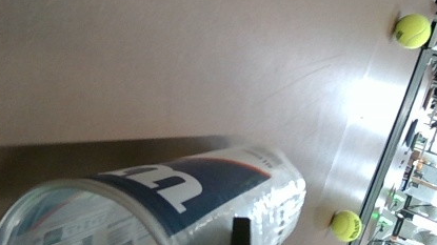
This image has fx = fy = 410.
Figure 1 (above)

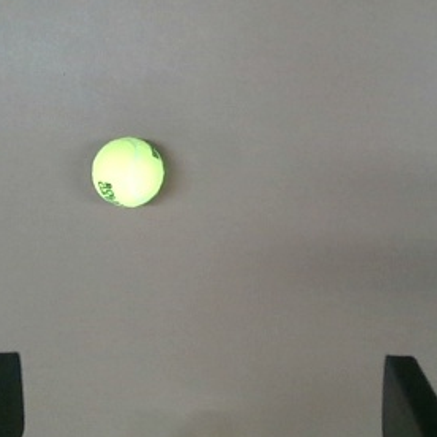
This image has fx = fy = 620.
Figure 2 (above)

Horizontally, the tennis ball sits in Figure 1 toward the right.
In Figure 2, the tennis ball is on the left.
